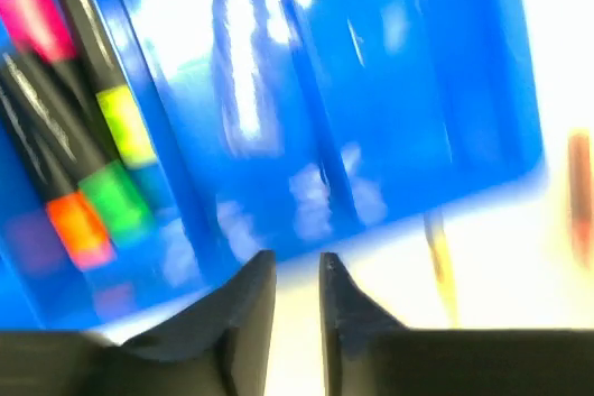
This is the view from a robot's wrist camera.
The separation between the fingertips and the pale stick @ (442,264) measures 18.5 centimetres.
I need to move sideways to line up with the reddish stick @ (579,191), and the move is 19.5 centimetres right.
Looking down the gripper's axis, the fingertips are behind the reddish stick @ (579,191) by 12.8 centimetres.
